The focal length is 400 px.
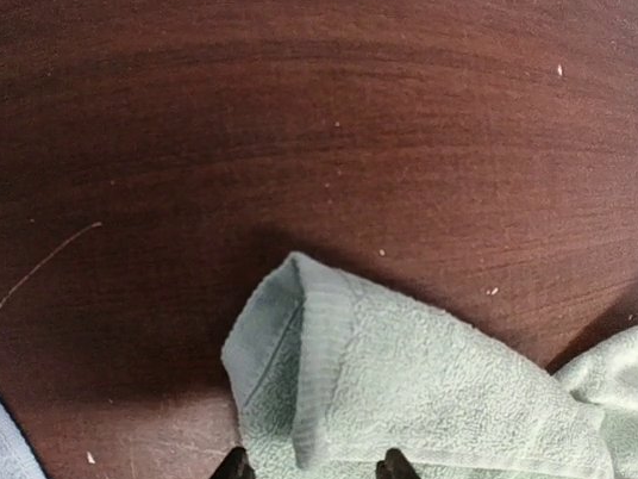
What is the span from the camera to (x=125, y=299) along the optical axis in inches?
4.17

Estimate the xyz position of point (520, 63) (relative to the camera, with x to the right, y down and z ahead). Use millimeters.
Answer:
(88, -78, 150)

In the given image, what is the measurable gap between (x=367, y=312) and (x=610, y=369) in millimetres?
152

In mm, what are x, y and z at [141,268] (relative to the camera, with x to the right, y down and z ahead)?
(-51, 8, 107)

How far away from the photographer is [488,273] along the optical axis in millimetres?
148

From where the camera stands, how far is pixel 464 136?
14.0 cm

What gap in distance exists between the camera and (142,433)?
109mm

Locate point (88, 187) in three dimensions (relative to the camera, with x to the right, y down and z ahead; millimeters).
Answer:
(-65, -15, 101)

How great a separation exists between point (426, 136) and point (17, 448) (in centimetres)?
17.6

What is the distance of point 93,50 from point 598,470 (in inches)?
9.53

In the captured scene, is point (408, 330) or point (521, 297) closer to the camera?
point (408, 330)

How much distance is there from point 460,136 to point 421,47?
0.118 ft

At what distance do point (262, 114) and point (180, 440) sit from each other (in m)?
0.106

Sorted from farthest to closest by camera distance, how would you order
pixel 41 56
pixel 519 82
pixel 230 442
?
pixel 519 82
pixel 230 442
pixel 41 56

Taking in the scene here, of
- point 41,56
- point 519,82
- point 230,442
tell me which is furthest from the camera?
point 519,82

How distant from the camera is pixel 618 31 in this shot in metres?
0.180

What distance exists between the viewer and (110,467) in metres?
0.105

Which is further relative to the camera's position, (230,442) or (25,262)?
(230,442)

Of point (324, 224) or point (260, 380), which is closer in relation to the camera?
point (260, 380)

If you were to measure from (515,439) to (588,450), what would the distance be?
0.137 feet

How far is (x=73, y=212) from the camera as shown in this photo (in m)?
0.100

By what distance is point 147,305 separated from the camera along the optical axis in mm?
108

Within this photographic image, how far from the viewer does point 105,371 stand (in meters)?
0.104
